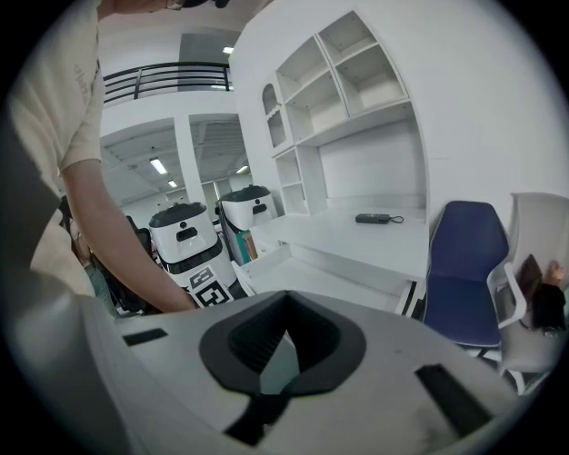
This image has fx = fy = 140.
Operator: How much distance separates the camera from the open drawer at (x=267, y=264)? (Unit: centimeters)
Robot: about 67 centimetres
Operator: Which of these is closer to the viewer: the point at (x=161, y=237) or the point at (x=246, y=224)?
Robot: the point at (x=161, y=237)
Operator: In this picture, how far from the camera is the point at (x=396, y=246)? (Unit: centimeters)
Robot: about 38 centimetres
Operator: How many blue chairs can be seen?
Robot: There is one blue chair.
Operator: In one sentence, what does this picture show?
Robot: A fisheye view from a gripper shows a white desk with shelves and an open drawer, a person's arm on the left, two white machines behind it, and chairs on the right.
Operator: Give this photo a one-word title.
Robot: Workspace
